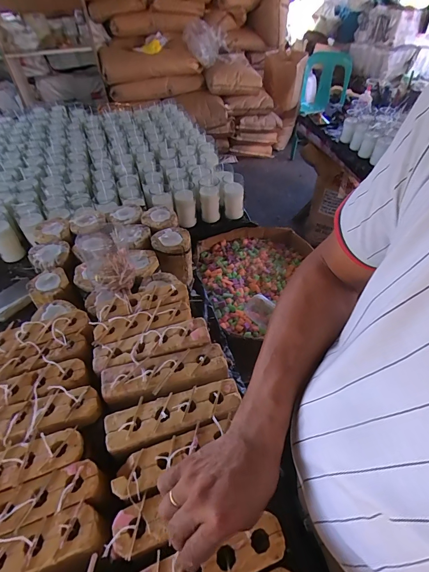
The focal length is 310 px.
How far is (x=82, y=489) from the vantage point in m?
0.359

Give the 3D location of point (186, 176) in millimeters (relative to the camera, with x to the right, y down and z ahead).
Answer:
(-90, -347, 986)

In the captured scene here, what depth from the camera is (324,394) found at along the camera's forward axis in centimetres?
29.8

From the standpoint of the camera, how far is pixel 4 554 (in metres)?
0.324

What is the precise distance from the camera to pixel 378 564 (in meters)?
0.236

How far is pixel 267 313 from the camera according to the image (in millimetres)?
896

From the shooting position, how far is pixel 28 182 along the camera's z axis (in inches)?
38.35

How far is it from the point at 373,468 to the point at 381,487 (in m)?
0.012

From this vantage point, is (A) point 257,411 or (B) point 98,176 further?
(B) point 98,176

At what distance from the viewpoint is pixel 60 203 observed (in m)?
0.898

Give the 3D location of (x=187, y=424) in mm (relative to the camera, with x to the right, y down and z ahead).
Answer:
(-36, 181, 405)

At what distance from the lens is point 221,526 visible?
268mm

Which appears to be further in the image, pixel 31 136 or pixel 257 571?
pixel 31 136

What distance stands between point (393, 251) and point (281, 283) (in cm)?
71.0

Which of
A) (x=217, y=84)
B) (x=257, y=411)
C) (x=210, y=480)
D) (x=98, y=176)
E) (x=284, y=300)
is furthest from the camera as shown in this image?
(x=217, y=84)

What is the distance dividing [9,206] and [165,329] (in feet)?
2.296

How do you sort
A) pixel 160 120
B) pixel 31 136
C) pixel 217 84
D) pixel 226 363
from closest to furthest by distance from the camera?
pixel 226 363 < pixel 31 136 < pixel 160 120 < pixel 217 84

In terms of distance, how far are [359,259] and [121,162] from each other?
959 mm

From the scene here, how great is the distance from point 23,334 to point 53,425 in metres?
0.169

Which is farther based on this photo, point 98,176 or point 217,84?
point 217,84

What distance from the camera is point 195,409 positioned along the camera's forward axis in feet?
1.360

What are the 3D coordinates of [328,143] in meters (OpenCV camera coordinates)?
(0.577, -0.719, 1.569)

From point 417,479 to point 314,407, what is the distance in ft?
0.345
